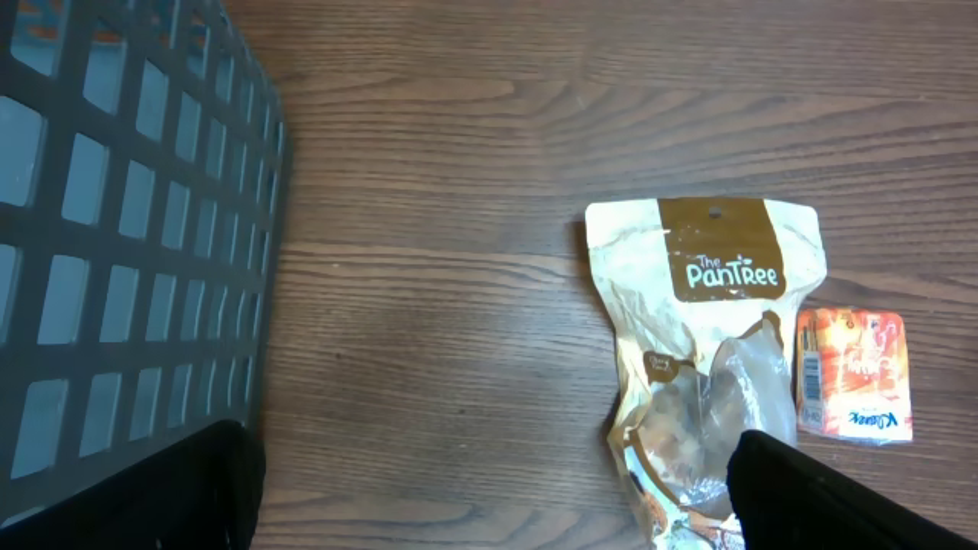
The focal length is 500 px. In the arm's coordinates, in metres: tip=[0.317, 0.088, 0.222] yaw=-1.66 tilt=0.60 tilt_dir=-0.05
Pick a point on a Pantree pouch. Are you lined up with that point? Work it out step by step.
Pantree pouch: at (708, 265)
Going straight down, the gripper lands at: (499, 379)
Gap right in the image ≈ 0.119 m
Gap up in the image ≈ 0.068 m
Image right, in the arm's axes = (cos(yaw), sin(yaw)) = (cos(-1.66), sin(-1.66)) = (-0.089, -0.996)
Image up, in the arm's axes = (-sin(yaw), cos(yaw)) = (0.996, -0.089)
Move = gap right × image right + gap up × image up = 0.119 × (-0.089, -0.996) + 0.068 × (0.996, -0.089) = (0.057, -0.125) m
New position = tip + move = (0.317, 0.088) + (0.057, -0.125) = (0.374, -0.037) m
Length of the move = √(0.057² + (-0.125)²) = 0.137 m
Lined up (within 0.02 m)? 0.137 ≥ 0.02, so no
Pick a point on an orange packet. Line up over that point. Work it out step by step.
Orange packet: at (850, 361)
Going straight down, the gripper lands at: (499, 379)
Gap right in the image ≈ 0.209 m
Gap up in the image ≈ 0.014 m
Image right, in the arm's axes = (cos(yaw), sin(yaw)) = (cos(-1.66), sin(-1.66)) = (-0.089, -0.996)
Image up, in the arm's axes = (-sin(yaw), cos(yaw)) = (0.996, -0.089)
Move = gap right × image right + gap up × image up = 0.209 × (-0.089, -0.996) + 0.014 × (0.996, -0.089) = (-0.005, -0.209) m
New position = tip + move = (0.317, 0.088) + (-0.005, -0.209) = (0.312, -0.121) m
Length of the move = √((-0.005)² + (-0.209)²) = 0.209 m
Lined up before the move (within 0.02 m)? 0.209 ≥ 0.02, so no
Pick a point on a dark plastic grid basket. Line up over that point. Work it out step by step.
Dark plastic grid basket: at (147, 152)
Going straight down, the gripper lands at: (499, 379)
Gap right in the image ≈ -0.124 m
Gap up in the image ≈ 0.088 m
Image right, in the arm's axes = (cos(yaw), sin(yaw)) = (cos(-1.66), sin(-1.66)) = (-0.089, -0.996)
Image up, in the arm's axes = (-sin(yaw), cos(yaw)) = (0.996, -0.089)
Move = gap right × image right + gap up × image up = -0.124 × (-0.089, -0.996) + 0.088 × (0.996, -0.089) = (0.099, 0.116) m
New position = tip + move = (0.317, 0.088) + (0.099, 0.116) = (0.416, 0.204) m
Length of the move = √(0.099² + 0.116²) = 0.153 m
Lined up before the move (within 0.02 m)? 0.153 ≥ 0.02, so no
